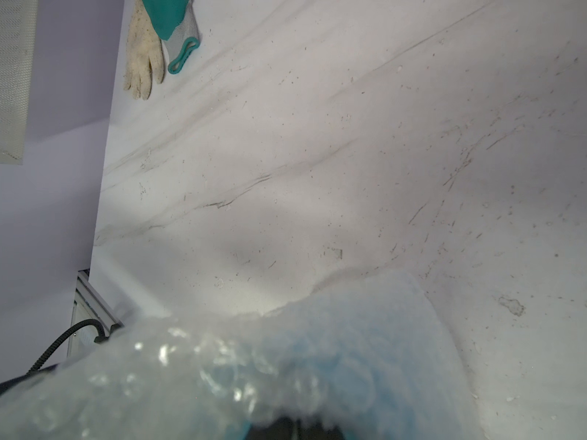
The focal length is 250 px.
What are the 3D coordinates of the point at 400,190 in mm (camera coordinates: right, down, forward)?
(91, -23, 211)

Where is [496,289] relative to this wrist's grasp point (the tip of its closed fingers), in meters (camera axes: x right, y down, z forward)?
(0.144, -0.003, 0.081)

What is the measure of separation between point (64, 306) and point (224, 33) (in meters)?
0.672

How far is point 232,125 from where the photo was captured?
1.037ft

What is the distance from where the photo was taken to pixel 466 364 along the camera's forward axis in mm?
187

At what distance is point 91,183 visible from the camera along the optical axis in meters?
0.555

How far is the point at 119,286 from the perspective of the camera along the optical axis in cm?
47.9

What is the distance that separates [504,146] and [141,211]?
49.4 cm

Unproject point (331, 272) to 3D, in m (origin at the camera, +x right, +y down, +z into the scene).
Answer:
(0.037, 0.047, 0.243)

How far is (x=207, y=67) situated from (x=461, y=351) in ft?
1.357

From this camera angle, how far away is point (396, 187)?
8.35 inches

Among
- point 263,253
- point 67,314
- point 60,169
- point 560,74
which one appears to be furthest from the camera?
point 67,314

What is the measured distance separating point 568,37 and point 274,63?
9.48 inches

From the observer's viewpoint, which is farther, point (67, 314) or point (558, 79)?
point (67, 314)

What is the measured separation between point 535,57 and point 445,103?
0.179ft

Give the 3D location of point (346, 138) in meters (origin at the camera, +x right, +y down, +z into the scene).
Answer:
(0.051, -0.073, 0.236)

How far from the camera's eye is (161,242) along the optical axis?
403 mm

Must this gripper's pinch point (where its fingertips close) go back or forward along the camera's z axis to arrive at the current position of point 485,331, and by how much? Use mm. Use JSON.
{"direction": "forward", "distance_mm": 84}

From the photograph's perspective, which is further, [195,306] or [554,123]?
[195,306]

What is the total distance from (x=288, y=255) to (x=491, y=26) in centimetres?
24.2

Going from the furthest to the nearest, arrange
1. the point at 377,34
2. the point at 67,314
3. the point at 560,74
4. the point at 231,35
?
the point at 67,314 > the point at 231,35 > the point at 377,34 > the point at 560,74

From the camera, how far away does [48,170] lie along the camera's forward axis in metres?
0.495

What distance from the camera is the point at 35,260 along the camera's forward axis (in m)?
0.517

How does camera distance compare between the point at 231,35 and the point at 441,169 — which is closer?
the point at 441,169

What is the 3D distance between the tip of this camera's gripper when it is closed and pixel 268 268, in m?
0.191

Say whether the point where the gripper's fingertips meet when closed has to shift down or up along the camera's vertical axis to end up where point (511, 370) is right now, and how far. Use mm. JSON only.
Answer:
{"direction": "down", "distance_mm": 48}

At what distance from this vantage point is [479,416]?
0.597ft
